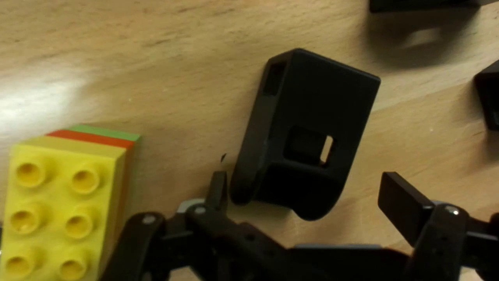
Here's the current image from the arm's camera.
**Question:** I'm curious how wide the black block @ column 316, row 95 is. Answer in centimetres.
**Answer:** Maybe 5.6 centimetres.

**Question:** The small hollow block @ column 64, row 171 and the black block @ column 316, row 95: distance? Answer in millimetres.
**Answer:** 99 millimetres or so.

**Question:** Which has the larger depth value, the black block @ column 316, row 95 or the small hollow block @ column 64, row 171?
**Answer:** The black block is farther.

